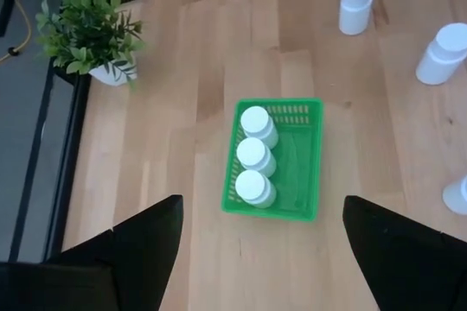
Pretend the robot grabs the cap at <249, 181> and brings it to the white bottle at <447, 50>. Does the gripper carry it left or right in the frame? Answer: right
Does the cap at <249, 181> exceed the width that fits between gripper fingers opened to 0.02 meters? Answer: yes
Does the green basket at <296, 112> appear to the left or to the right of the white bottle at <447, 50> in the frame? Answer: left
